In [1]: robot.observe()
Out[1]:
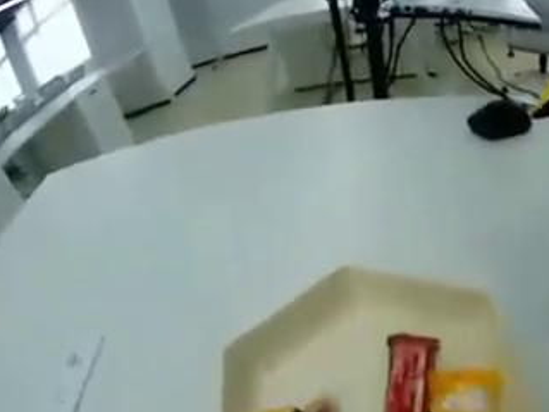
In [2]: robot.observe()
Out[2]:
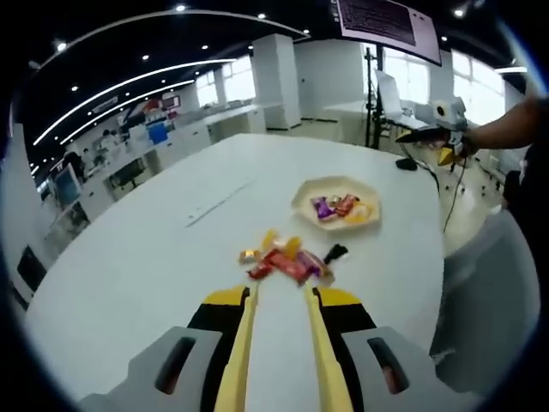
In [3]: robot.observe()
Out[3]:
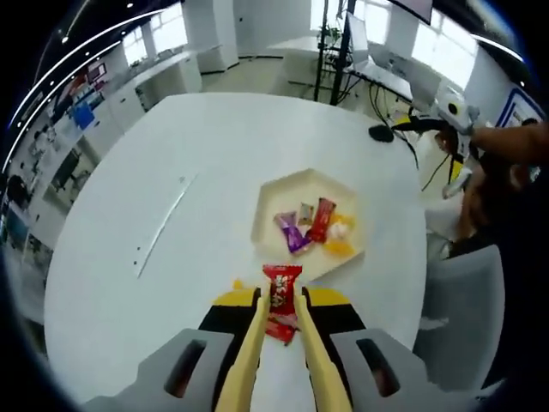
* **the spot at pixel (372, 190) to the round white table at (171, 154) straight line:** 55.3 cm
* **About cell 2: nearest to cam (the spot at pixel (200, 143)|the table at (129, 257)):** The table at (129, 257)
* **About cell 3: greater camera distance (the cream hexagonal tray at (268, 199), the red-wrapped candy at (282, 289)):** The cream hexagonal tray
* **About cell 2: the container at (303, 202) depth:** 44.4 cm
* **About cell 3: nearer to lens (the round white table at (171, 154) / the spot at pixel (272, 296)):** The spot at pixel (272, 296)
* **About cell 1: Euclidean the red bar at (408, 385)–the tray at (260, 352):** 11.1 cm
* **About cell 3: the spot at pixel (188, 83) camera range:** 201.7 cm
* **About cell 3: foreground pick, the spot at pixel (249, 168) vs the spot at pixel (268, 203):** The spot at pixel (268, 203)
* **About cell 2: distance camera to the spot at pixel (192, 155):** 94.8 cm
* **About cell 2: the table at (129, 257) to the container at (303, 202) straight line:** 50.0 cm
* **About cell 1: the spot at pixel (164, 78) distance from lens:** 382.7 cm
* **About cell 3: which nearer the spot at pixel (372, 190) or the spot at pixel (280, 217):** The spot at pixel (280, 217)
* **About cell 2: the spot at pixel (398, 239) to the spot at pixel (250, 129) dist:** 302.1 cm
